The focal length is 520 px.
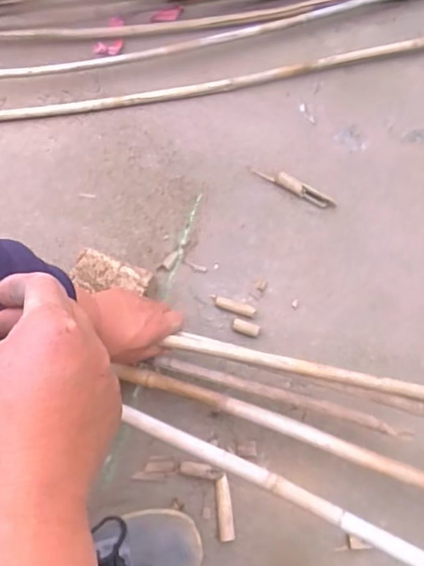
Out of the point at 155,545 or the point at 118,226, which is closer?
the point at 155,545

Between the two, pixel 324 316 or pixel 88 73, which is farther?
pixel 88 73

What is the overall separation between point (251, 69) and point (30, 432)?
2.549 ft

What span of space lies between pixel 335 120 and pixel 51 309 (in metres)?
0.70

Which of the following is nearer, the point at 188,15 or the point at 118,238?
the point at 118,238

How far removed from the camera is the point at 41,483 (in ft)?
0.73

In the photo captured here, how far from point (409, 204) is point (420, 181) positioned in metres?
0.04

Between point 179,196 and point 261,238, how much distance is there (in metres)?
0.15

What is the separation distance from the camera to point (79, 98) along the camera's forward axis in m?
0.90

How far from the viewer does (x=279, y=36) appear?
0.89 meters

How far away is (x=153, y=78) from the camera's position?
34.62 inches

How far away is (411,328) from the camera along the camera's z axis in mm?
728

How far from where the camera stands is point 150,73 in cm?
88.6

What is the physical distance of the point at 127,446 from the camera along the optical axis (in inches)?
27.37

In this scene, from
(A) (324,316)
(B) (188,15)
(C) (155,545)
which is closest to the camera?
(C) (155,545)

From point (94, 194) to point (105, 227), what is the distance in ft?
0.20

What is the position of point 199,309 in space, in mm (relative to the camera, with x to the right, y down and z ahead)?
(-18, 39, 752)

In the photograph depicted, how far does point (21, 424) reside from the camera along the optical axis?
225mm

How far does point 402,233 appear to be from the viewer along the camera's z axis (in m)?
0.78

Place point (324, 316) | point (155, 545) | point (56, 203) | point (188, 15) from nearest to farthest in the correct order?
point (155, 545) → point (324, 316) → point (56, 203) → point (188, 15)

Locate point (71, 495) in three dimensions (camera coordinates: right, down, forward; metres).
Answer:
(-0.063, 0.095, 0.233)

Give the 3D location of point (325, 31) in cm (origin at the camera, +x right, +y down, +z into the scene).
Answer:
(19.6, -43.5, 89.3)

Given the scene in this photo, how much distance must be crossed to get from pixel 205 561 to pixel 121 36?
33.24 inches
